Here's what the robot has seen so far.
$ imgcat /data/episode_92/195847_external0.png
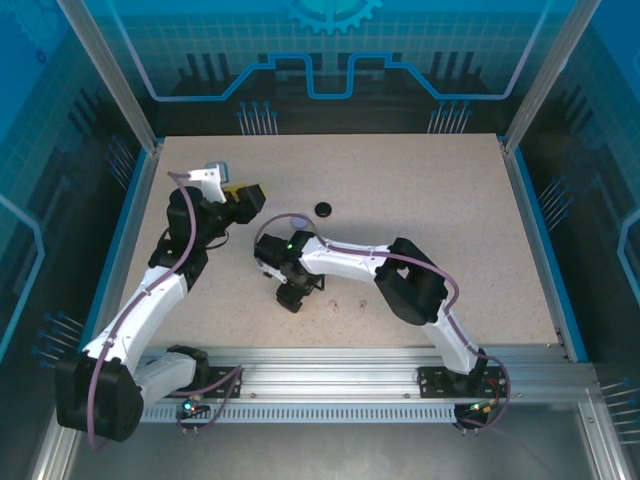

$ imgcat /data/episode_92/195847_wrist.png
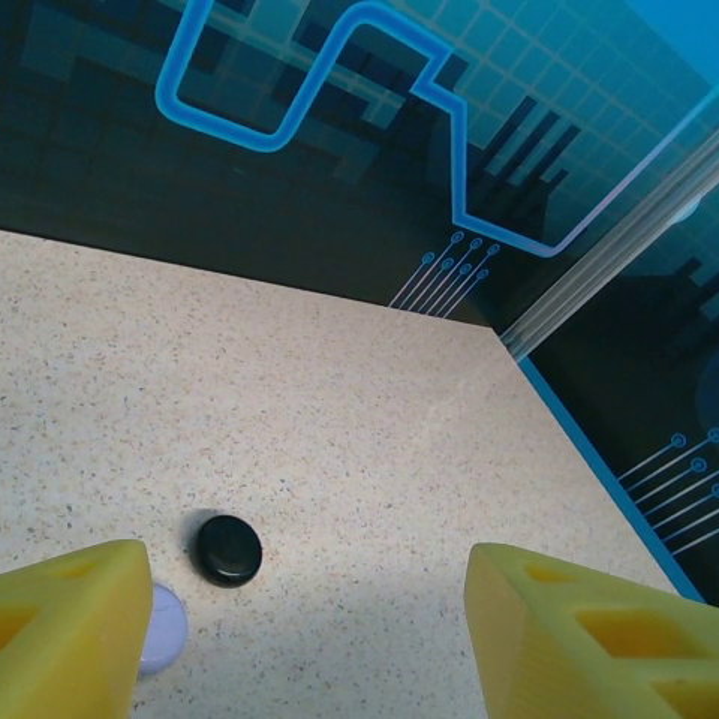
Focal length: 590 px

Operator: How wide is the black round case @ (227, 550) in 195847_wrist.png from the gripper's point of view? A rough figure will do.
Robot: 5 centimetres
